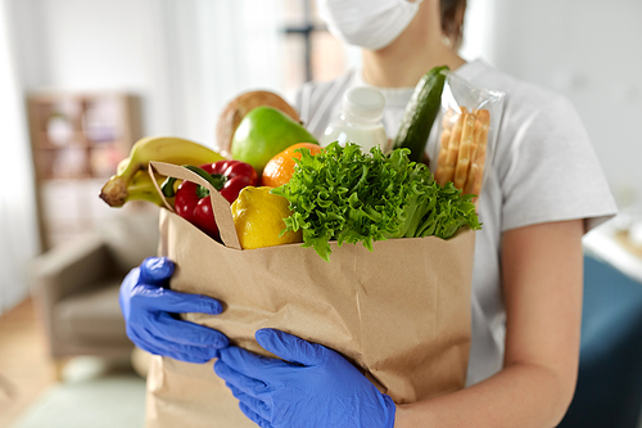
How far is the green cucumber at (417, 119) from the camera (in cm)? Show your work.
Endpoints: (441, 66), (409, 160)
Physical size ≈ 14.5 cm
Size in pixels = √((441 − 409)² + (160 − 66)²) = 99 px
Focal length ≈ 460 px
Depth = focal length × physical size / size in pixels = 460 × 14.5 / 99 = 67.4 cm
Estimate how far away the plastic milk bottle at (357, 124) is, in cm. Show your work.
Endpoints: (319, 141), (387, 141)
Physical size ≈ 10.0 cm
Size in pixels = 387 − 319 = 68 px
Depth = focal length × physical size / size in pixels = 460 × 10.0 / 68 = 67.6 cm
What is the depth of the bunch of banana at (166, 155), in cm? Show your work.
Endpoints: (106, 203), (193, 141)
Physical size ≈ 15.9 cm
Size in pixels = √((193 − 106)² + (203 − 141)²) = 107 px
Depth = focal length × physical size / size in pixels = 460 × 15.9 / 107 = 68.4 cm
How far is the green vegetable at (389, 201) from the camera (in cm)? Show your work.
Endpoints: (286, 227), (473, 194)
Physical size ≈ 21.3 cm
Size in pixels = √((473 − 286)² + (227 − 194)²) = 190 px
Depth = focal length × physical size / size in pixels = 460 × 21.3 / 190 = 51.6 cm
